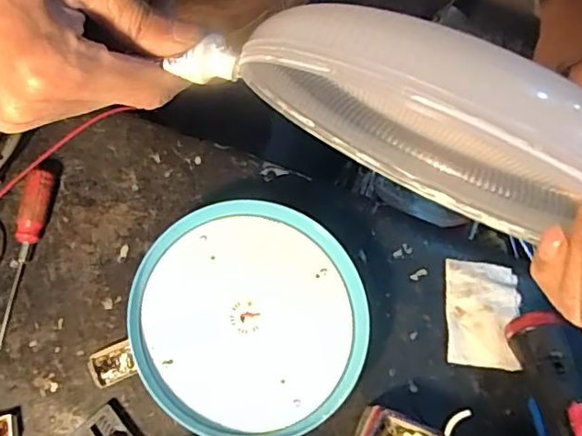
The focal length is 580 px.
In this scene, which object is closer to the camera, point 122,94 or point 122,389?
point 122,94

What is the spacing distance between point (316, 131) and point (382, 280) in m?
0.236

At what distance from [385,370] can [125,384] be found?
215 mm

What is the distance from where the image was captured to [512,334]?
501 millimetres

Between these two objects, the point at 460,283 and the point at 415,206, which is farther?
the point at 415,206

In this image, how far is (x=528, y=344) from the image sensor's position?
490mm

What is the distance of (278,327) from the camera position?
0.469 m

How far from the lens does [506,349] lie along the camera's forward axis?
0.514 metres

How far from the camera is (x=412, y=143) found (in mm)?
333

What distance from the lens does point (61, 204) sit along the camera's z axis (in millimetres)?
514

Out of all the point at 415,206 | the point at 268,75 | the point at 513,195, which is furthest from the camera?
the point at 415,206

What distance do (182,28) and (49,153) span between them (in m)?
0.327

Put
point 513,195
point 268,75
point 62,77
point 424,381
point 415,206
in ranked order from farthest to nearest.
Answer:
point 415,206 > point 424,381 > point 513,195 > point 268,75 > point 62,77

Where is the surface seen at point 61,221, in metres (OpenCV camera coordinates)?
(-0.209, 0.003, 0.508)

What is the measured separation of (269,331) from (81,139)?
25.6 centimetres

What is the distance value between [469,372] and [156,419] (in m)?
0.261

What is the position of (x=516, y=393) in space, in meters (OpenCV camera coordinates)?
(0.183, 0.142, 0.513)

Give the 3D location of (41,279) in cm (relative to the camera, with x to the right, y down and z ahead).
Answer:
(-21.7, 5.4, 48.9)

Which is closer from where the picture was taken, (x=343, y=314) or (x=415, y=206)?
(x=343, y=314)

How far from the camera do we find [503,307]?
522 mm

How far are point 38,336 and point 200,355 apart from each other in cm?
14.3

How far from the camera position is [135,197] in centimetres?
52.3

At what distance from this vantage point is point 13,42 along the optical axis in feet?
0.688
